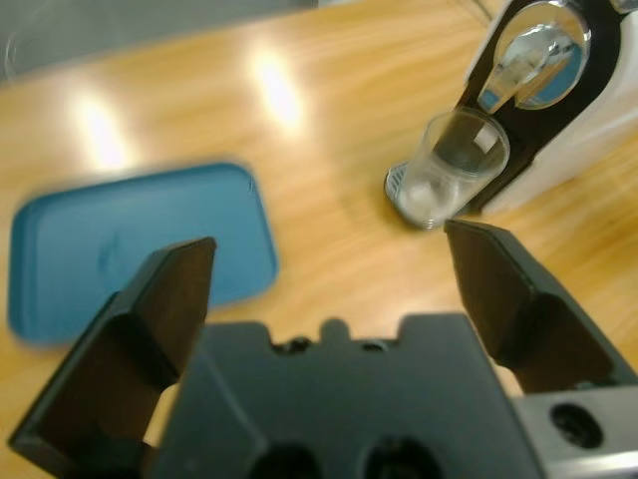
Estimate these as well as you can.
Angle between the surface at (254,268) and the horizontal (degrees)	1
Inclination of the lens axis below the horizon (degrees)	64
